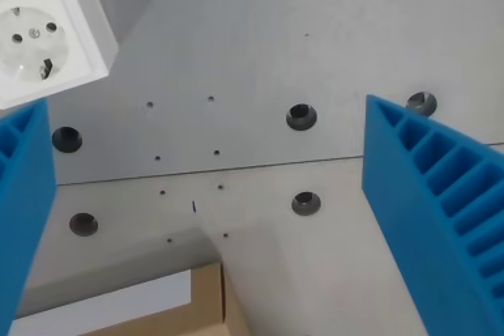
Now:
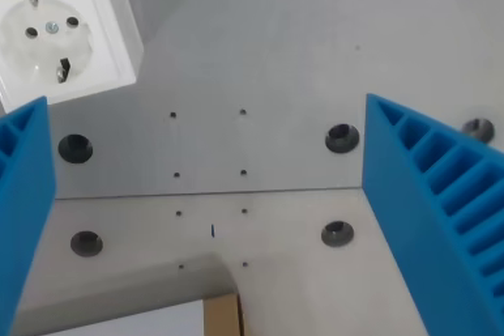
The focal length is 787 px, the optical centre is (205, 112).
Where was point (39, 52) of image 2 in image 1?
[25, 55]
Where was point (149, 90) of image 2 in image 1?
[126, 83]
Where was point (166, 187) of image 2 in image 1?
[149, 169]
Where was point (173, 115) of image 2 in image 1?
[149, 104]
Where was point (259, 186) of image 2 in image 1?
[231, 164]
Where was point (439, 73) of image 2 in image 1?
[381, 54]
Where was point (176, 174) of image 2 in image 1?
[157, 157]
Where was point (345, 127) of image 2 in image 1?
[304, 107]
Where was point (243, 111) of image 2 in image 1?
[211, 98]
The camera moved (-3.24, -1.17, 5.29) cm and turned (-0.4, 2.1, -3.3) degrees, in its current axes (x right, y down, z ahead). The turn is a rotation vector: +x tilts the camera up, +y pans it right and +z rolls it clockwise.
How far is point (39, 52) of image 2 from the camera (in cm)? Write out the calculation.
In image 1: (25, 55)
Lens distortion: small
Corrected for the turn = (25, 55) rotated by (0.4, -2.1, 3.3) degrees = (-2, 38)
Parallax in x = -2 - 39 = -41 px
Pixels from centre = -2 - 205 = -207 px
Depth = (focal length × move right - pixels from centre × move ahead) / parallax = (787 × (-3.24) - (-207) × 5.29) / (-41) = (-2549.88 - (-1095.03)) / (-41) = -1454.85 / (-41) = 35.5 cm
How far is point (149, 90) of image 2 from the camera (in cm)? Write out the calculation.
In image 1: (126, 83)
Lens distortion: small
Corrected for the turn = (126, 83) rotated by (0.4, -2.1, 3.3) degrees = (99, 72)
Parallax in x = 99 - 149 = -50 px
Pixels from centre = 99 - 205 = -106 px
Depth = (focal length × move right - pixels from centre × move ahead) / parallax = (787 × (-3.24) - (-106) × 5.29) / (-50) = (-2549.88 - (-560.74)) / (-50) = -1989.14 / (-50) = 39.8 cm
